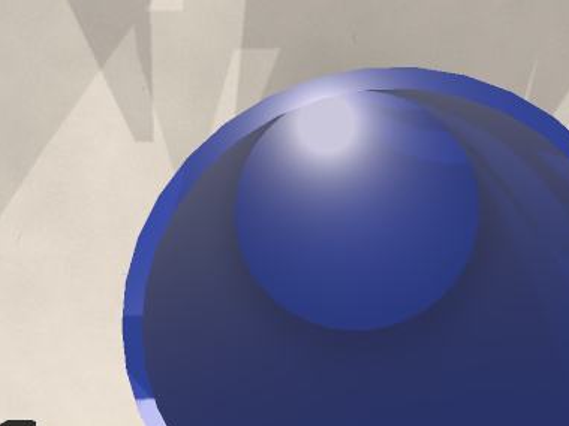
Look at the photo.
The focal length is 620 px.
Prompt: What's the spatial distance between the point at column 132, row 217 and the mug at column 388, row 299, in inches? Format: JSON
Response: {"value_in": 3.4}

Prompt: the point at column 253, row 154 further than 3 inches from cam
Format: JSON
Response: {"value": true}

Prompt: i need the depth for the mug at column 388, row 299
(in inches) Format: JSON
Response: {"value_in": 7.8}

Prompt: Give me the range from the camera to the point at column 315, row 410. (in inches) Format: JSON
Response: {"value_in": 5.7}

Prompt: Please report the distance between the lens and the point at column 265, row 283. (in inches) Format: JSON
Response: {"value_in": 7.8}

